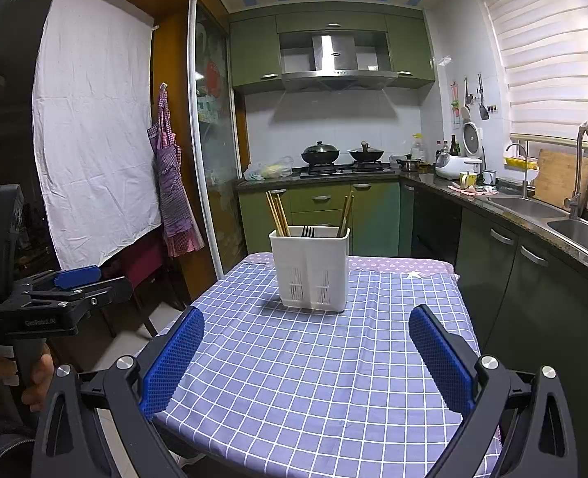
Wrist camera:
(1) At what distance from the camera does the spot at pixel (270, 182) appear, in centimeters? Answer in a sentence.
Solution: From the viewpoint of this photo, the spot at pixel (270, 182) is 189.6 cm away.
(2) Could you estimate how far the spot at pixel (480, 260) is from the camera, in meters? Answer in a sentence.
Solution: The camera sees the spot at pixel (480, 260) at a depth of 0.850 m.
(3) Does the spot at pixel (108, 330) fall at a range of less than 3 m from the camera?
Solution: yes
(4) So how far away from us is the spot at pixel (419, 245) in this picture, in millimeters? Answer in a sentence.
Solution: Measured from the camera, the spot at pixel (419, 245) is 1557 mm away.
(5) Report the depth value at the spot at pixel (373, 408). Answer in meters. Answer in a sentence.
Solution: Relative to the camera, the spot at pixel (373, 408) sits at a depth of 0.267 m.
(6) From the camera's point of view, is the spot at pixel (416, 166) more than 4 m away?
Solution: no
